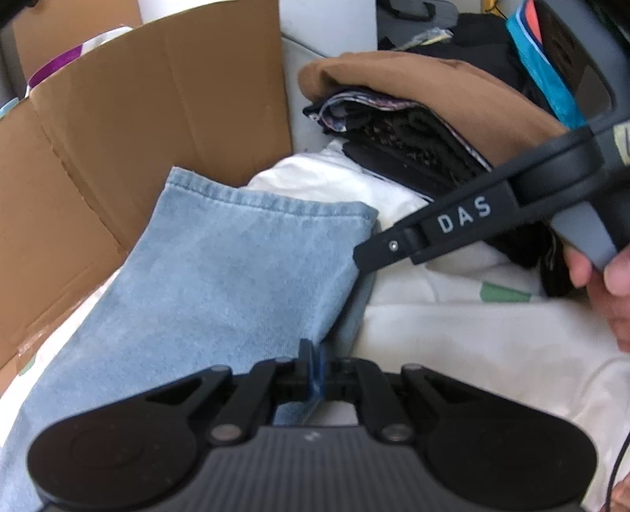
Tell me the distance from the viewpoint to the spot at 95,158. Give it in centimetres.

18.2 cm

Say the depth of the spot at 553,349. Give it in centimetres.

10.7 cm

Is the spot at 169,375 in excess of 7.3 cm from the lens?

Yes

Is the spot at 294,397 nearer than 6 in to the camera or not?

Yes

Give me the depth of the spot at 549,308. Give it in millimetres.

119 mm

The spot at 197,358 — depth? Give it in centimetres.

15.0 cm

